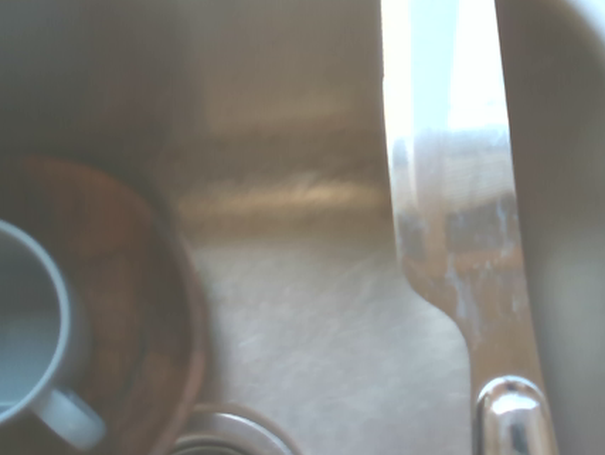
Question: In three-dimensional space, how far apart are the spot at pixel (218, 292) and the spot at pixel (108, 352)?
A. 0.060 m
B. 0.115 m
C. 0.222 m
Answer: A. 0.060 m

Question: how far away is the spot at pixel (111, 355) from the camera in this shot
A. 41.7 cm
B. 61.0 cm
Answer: A. 41.7 cm

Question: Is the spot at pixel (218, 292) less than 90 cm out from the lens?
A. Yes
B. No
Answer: A. Yes

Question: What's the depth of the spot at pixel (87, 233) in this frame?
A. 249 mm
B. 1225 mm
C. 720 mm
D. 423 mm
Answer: D. 423 mm

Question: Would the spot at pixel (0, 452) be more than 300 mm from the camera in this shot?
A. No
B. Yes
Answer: B. Yes

